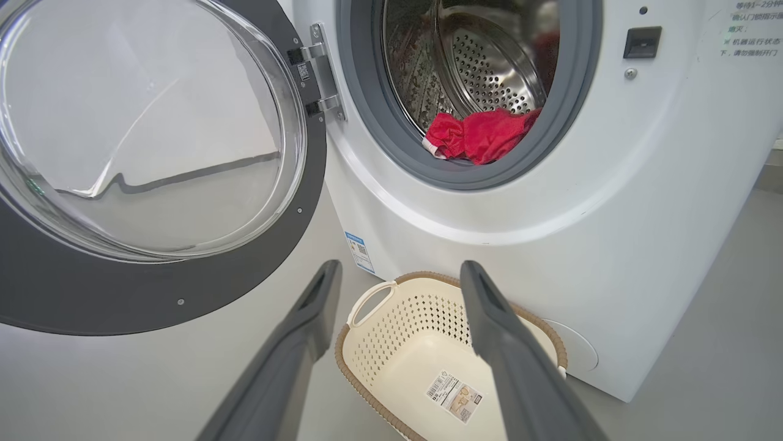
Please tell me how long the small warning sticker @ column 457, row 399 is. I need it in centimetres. Approx. 8.0 centimetres
